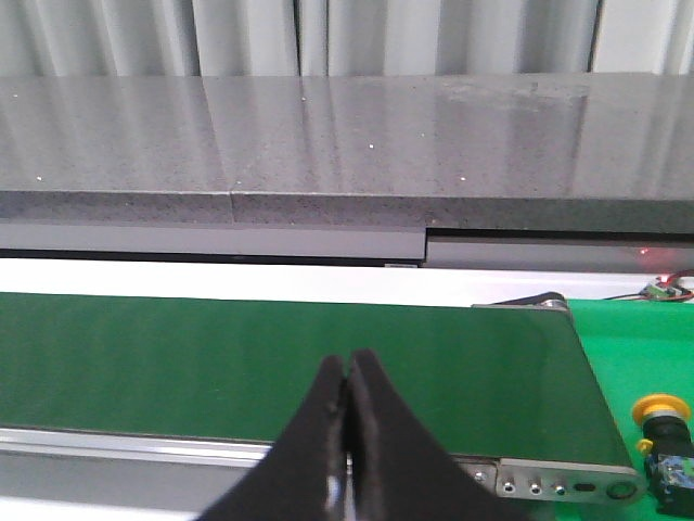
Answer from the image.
Quick one: depth of pixel <285, 406>?
Options: 136 centimetres | 69 centimetres | 35 centimetres | 18 centimetres
35 centimetres

Compute the depth difference, pixel <502, 91> minus pixel <331, 179>.
Options: 54 centimetres | 12 centimetres | 20 centimetres | 33 centimetres
33 centimetres

Pixel <382, 199> or pixel <208, 84>, which one's closer?
Options: pixel <208, 84> | pixel <382, 199>
pixel <382, 199>

Does pixel <298, 286> appear closer to the camera than pixel <347, 392> in this picture?
Options: No | Yes
No

Find the distance between pixel <208, 84> and pixel <331, 179>.
Options: 26 centimetres | 38 centimetres | 18 centimetres | 55 centimetres
55 centimetres

Estimate the real-world distance between pixel <502, 91> and pixel <347, 392>.
Options: 172 centimetres | 310 centimetres | 95 centimetres
95 centimetres

Roughly how far is pixel <382, 199> from pixel <285, 406> in the actual scene?
Options: 29 centimetres | 14 centimetres
29 centimetres

